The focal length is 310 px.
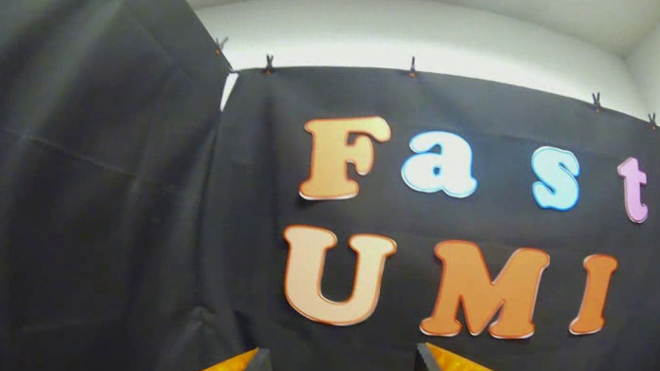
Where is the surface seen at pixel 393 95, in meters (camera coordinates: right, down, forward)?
(0.229, -0.378, 1.051)

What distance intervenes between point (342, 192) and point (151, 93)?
0.627m

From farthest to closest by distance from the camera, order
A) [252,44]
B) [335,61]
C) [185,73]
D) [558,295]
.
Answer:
[252,44] → [335,61] → [185,73] → [558,295]

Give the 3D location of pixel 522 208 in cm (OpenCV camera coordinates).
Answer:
(57.4, 6.3, 77.3)

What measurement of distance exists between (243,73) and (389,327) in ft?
3.961

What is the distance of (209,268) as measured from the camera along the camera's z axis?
799 millimetres

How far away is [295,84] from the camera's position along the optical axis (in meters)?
1.151

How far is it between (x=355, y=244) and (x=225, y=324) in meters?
0.466

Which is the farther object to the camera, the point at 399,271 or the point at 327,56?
the point at 327,56

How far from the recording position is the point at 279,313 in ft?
2.557

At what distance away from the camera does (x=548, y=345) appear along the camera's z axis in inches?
22.91

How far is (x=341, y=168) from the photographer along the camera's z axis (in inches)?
36.66

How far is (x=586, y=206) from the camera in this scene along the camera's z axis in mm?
731

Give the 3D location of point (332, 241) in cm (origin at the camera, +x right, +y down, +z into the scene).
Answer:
(0.8, 17.7, 83.1)

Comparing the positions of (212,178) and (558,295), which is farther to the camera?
(212,178)

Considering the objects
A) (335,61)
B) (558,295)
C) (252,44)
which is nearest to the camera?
(558,295)

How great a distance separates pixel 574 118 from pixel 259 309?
4.561ft

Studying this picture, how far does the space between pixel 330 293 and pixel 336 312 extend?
0.063m

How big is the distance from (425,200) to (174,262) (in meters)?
0.723

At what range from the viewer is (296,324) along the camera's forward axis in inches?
29.89

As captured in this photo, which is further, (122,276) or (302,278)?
(302,278)

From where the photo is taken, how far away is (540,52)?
162.3 cm

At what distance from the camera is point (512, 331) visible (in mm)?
630
